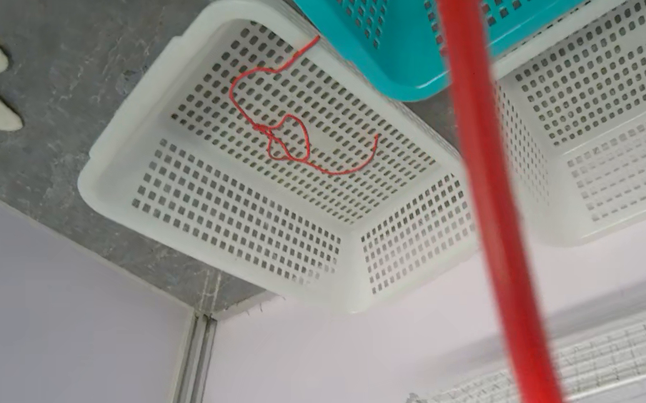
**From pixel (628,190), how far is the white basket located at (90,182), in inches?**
roughly 20.9 inches

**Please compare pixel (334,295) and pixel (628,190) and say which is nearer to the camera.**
pixel (628,190)

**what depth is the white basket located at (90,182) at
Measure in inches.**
roughly 18.1 inches

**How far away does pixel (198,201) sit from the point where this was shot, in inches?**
roughly 21.3 inches

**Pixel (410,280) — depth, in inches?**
roughly 22.1 inches

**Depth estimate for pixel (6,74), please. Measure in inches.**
roughly 20.2 inches

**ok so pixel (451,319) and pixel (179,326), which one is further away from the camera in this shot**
pixel (179,326)

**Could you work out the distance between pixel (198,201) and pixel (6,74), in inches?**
roughly 8.0 inches

